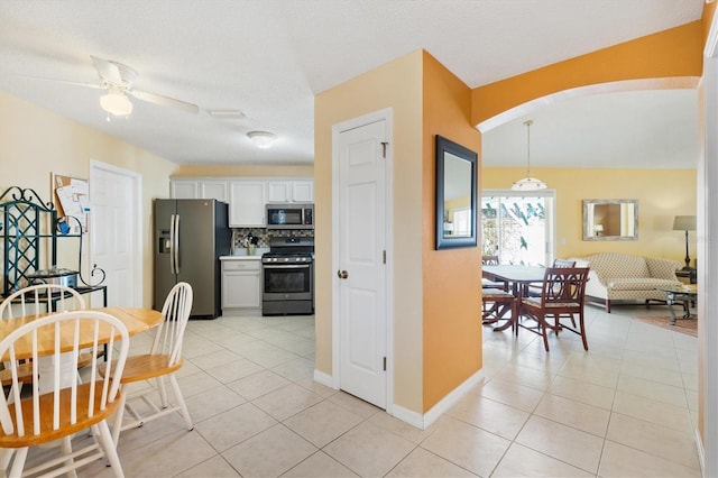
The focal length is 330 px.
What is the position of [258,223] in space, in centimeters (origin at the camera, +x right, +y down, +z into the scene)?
(-160, -24, 533)

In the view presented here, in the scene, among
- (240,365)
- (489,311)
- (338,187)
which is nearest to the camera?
(338,187)

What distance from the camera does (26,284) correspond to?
287cm

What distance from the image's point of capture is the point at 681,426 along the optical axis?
6.88 feet

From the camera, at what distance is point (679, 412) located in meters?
2.27

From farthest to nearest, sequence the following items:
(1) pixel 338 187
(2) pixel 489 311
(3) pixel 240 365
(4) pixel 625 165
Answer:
(4) pixel 625 165
(2) pixel 489 311
(3) pixel 240 365
(1) pixel 338 187

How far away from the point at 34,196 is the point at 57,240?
0.47 metres

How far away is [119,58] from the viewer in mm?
2221

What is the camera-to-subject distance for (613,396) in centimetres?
250

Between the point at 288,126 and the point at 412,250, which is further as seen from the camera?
the point at 288,126

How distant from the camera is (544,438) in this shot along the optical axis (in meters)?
2.00

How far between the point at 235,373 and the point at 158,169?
351 cm

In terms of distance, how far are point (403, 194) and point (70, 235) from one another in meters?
3.16

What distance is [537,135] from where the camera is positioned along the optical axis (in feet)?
13.9

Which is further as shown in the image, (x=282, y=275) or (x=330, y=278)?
(x=282, y=275)

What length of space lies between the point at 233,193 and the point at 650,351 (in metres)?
5.63

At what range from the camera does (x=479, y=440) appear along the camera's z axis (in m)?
1.99

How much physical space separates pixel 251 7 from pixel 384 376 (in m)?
2.36

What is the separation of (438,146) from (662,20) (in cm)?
130

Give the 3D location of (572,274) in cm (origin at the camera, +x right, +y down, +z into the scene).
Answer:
(222, 37, 347)

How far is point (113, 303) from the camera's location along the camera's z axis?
13.4 feet

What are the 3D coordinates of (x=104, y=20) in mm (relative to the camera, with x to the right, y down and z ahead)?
(-1398, -1200, 1837)

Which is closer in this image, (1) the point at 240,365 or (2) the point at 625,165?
(1) the point at 240,365
